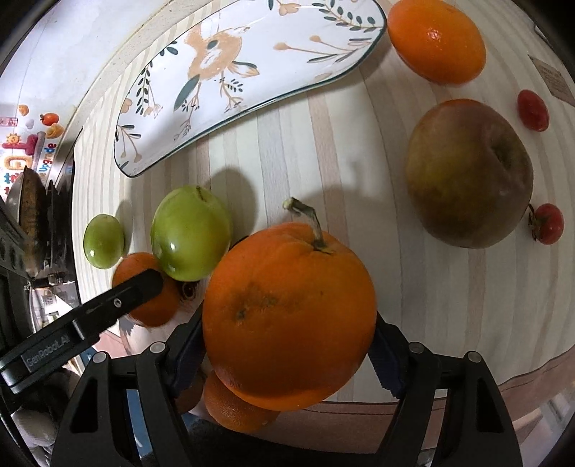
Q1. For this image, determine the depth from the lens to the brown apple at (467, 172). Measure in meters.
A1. 0.054 meters

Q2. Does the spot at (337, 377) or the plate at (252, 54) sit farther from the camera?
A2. The plate at (252, 54)

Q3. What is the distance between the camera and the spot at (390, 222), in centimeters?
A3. 11.5 centimeters

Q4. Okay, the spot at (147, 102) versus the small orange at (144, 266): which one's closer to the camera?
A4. The small orange at (144, 266)

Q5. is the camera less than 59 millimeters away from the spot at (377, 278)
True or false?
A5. False

